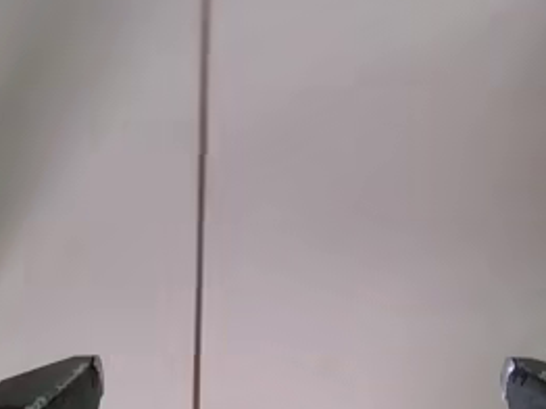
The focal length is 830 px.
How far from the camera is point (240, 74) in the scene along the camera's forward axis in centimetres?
32.8

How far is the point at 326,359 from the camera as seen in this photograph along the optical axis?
0.936 ft

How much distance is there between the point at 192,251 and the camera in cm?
31.1

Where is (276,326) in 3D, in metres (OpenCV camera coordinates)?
(0.001, 0.044, 0.294)

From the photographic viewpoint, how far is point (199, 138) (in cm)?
32.5

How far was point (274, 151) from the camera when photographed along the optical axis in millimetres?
315

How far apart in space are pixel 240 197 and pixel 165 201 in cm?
3.0

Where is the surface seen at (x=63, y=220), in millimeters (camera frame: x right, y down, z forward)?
(-84, 6, 331)

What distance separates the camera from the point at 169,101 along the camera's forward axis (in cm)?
33.4

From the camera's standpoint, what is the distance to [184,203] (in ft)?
1.044

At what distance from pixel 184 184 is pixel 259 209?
3.3 centimetres

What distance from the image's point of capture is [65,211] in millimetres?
332

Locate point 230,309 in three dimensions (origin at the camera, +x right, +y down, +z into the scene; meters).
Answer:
(-0.016, 0.039, 0.301)

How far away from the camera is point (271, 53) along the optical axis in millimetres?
327
